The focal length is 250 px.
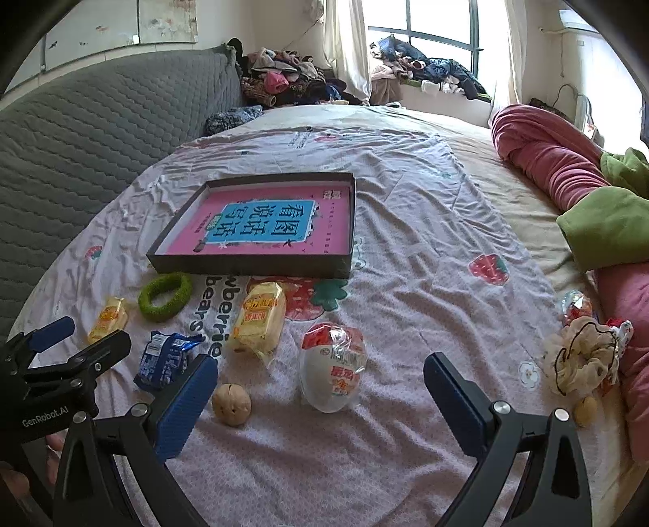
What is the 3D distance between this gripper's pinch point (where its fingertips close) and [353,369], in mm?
49

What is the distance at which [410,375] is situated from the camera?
199 millimetres

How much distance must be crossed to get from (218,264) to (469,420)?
30.9 centimetres

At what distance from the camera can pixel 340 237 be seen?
34.0 centimetres

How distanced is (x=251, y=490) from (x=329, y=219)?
13.88 inches

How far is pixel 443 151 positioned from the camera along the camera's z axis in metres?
0.574

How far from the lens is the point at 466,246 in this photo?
0.320m

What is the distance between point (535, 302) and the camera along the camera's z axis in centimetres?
23.9

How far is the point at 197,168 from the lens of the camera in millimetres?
579

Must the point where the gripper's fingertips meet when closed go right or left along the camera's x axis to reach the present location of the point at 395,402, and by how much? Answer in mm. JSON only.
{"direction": "right", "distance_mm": 58}

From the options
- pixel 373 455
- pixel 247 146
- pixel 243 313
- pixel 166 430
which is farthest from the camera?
pixel 247 146

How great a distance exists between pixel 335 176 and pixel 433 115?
1.222 meters

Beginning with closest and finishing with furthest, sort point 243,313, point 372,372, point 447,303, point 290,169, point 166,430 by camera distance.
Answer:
point 166,430, point 372,372, point 243,313, point 447,303, point 290,169

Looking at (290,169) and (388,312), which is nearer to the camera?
(388,312)

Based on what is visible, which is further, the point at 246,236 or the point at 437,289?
the point at 246,236

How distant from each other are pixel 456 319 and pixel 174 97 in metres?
1.333

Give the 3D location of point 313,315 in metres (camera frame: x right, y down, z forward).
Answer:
(-0.009, 0.034, 0.259)

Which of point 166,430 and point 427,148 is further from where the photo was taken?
point 427,148

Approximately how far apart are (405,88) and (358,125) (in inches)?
73.04

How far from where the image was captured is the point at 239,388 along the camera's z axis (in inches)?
7.07

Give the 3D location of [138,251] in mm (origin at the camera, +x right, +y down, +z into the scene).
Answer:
(-336, -59, 362)

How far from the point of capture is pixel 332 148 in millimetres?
578

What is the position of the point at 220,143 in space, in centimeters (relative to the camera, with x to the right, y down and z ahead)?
(-35.9, -49.6, 72.9)

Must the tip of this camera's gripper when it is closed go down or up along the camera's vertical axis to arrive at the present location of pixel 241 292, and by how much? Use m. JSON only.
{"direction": "up", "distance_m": 0.026}

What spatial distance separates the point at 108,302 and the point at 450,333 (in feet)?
1.404

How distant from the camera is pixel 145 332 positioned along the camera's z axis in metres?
0.244

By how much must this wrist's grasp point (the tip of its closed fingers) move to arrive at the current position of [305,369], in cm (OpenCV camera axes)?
(-1.3, 2.5, 4.2)
